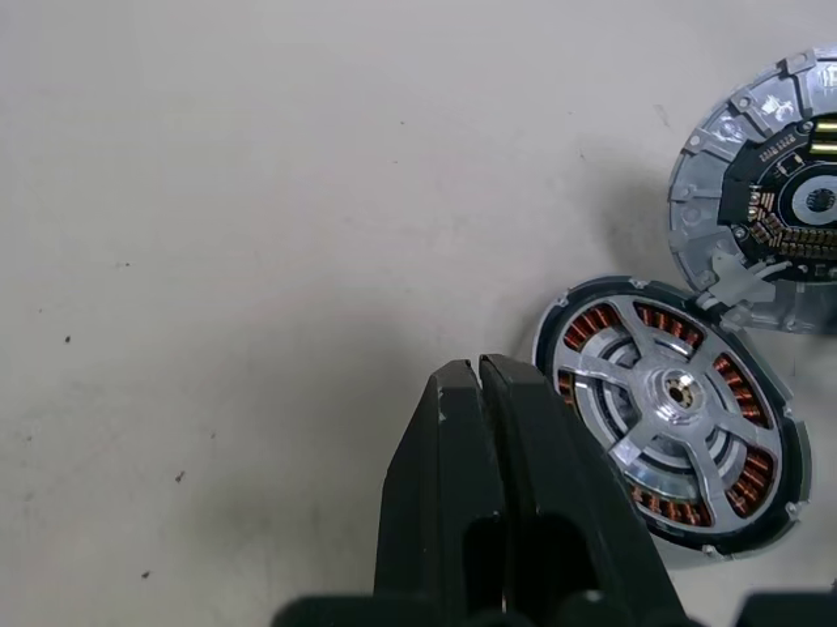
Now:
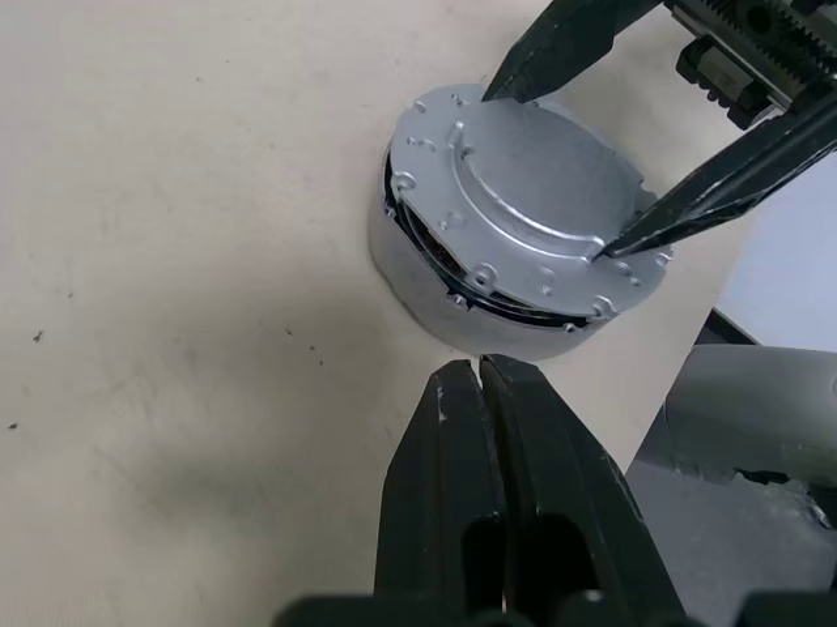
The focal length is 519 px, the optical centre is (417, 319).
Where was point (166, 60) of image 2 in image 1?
[325, 197]
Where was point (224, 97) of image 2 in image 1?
[371, 232]
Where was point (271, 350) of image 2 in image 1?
hidden
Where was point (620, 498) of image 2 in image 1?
on the gripper
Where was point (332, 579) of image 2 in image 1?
out of view
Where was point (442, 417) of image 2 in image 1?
on the gripper
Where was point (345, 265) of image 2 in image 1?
hidden
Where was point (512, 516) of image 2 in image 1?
on the gripper
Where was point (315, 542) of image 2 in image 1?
out of view
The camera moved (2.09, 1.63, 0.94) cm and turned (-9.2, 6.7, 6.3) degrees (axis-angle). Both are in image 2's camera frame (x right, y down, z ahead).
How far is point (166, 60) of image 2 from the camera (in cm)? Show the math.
Match in image 1: (325, 197)
Lens distortion: small
Corrected for the turn = (325, 197) rotated by (9.2, -6.7, -6.3) degrees = (235, 115)
Parallax in x = 235 − 166 = 69 px
Pixels from centre = 235 − 417 = -182 px
Depth = (focal length × move right − pixels from centre × move ahead) ÷ parallax = (519 × 2.09 − (-182) × 0.94) ÷ 69 = (1084.71 − (-171.08)) ÷ 69 = 1255.79 ÷ 69 = 18.2 cm
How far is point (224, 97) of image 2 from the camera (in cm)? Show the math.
Match in image 1: (371, 232)
Lens distortion: small
Corrected for the turn = (371, 232) rotated by (9.2, -6.7, -6.3) degrees = (291, 150)
Parallax in x = 291 − 224 = 67 px
Pixels from centre = 291 − 417 = -126 px
Depth = (focal length × move right − pixels from centre × move ahead) ÷ parallax = (519 × 2.09 − (-126) × 0.94) ÷ 67 = (1084.71 − (-118.44)) ÷ 67 = 1203.15 ÷ 67 = 18.0 cm
